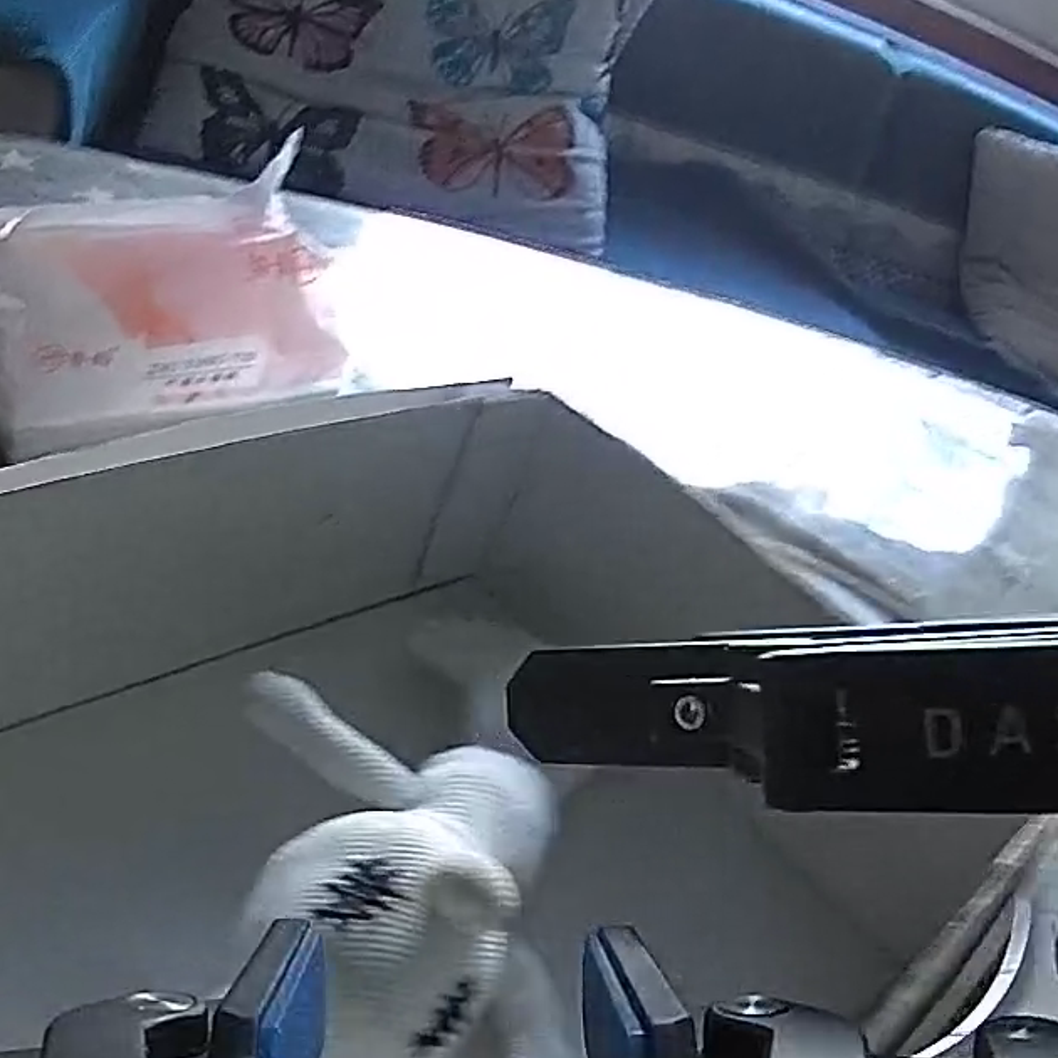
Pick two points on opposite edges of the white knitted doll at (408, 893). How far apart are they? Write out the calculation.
Physical size ≈ 5.0 cm
Edge pixels: (251, 891), (521, 896)
Apparent size = √((521 − 251)² + (896 − 891)²) = 270 px
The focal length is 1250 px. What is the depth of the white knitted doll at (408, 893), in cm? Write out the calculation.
Distance from the camera = focal length × physical size ÷ apparent size = 1250 × 5.0 ÷ 270 = 23.1 cm
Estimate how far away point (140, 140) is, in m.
1.422
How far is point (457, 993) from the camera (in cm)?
22.0
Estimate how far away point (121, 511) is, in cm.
26.6
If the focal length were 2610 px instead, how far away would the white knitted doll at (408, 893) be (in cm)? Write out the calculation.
Distance from the camera = focal length × physical size ÷ apparent size = 2610 × 5.0 ÷ 270 = 48.3 cm
